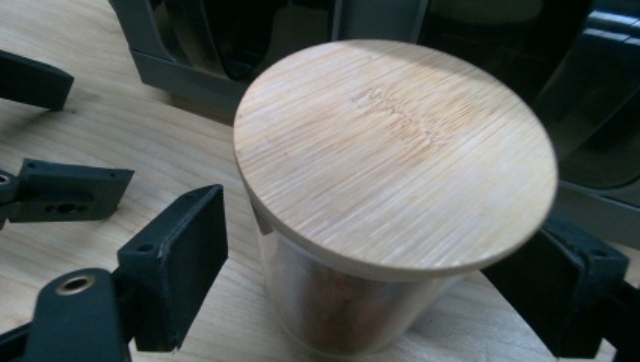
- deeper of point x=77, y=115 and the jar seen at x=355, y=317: point x=77, y=115
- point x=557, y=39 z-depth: 0.087 m
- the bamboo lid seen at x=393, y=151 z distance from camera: 0.067 m
